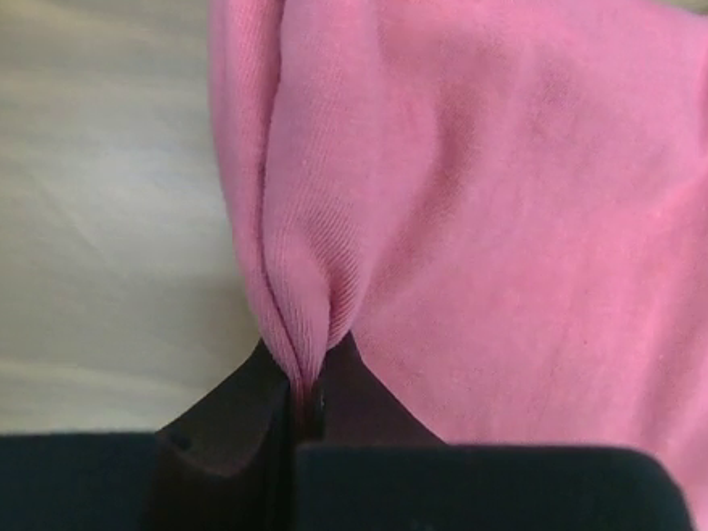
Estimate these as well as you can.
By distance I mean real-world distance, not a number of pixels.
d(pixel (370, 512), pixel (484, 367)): 161mm
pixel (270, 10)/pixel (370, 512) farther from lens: pixel (270, 10)
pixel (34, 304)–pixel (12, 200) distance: 31mm
